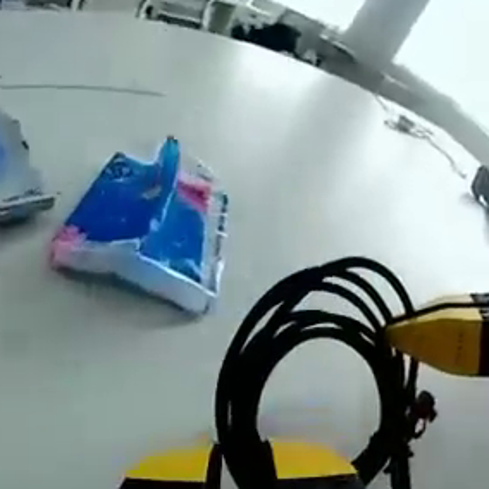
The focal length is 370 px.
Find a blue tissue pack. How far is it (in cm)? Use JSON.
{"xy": [147, 226], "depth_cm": 20.9}
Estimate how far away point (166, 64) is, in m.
0.52
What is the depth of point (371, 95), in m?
1.09
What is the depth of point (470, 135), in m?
1.70
